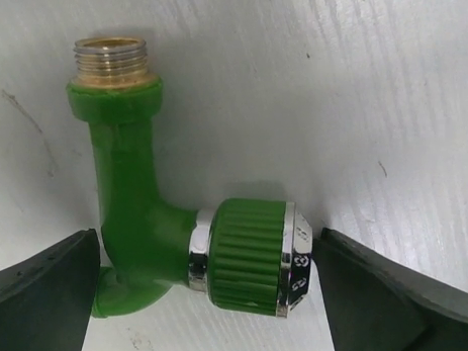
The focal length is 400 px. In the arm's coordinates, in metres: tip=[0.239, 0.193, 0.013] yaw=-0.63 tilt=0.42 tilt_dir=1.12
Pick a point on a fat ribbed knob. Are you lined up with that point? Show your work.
Fat ribbed knob: at (250, 259)
Spot straight below the gripper: (207, 237)
Error right in the picture ≈ 0.015 m
Error up in the picture ≈ 0.011 m, ignoring height (the point only appears below the landing spot because of the viewpoint)
Picture right, in the arm's axes = (cos(yaw), sin(yaw)) = (cos(-0.63), sin(-0.63)) = (0.808, -0.589)
Picture up, in the arm's axes = (-sin(yaw), cos(yaw)) = (0.589, 0.808)
Move = error right × picture right + error up × picture up = 0.015 × (0.808, -0.589) + 0.011 × (0.589, 0.808) = (0.019, 0.000) m
Target = tip + move = (0.239, 0.193) + (0.019, 0.000) = (0.258, 0.193) m
Length of the move = √(0.019² + 0.000²) = 0.019 m
Lined up (within 0.02 m)? 0.019 < 0.02, so yes
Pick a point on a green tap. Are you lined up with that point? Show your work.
Green tap: at (138, 216)
Spot straight below the gripper: (207, 237)
Error right in the picture ≈ -0.020 m
Error up in the picture ≈ 0.019 m
Picture right, in the arm's axes = (cos(yaw), sin(yaw)) = (cos(-0.63), sin(-0.63)) = (0.808, -0.589)
Picture up, in the arm's axes = (-sin(yaw), cos(yaw)) = (0.589, 0.808)
Move = error right × picture right + error up × picture up = -0.020 × (0.808, -0.589) + 0.019 × (0.589, 0.808) = (-0.005, 0.027) m
Target = tip + move = (0.239, 0.193) + (-0.005, 0.027) = (0.234, 0.220) m
Length of the move = √((-0.005)² + 0.027²) = 0.027 m
Lined up (within 0.02 m)? 0.027 ≥ 0.02, so no
